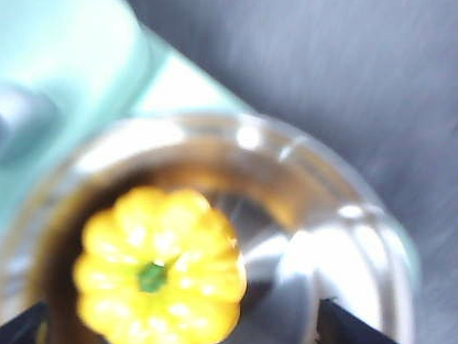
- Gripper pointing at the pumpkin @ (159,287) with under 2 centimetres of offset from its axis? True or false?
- false
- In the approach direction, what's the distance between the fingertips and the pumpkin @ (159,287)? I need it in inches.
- ~3.1 inches
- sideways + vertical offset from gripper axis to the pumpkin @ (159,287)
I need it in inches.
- left 0.4 inches; down 1.5 inches
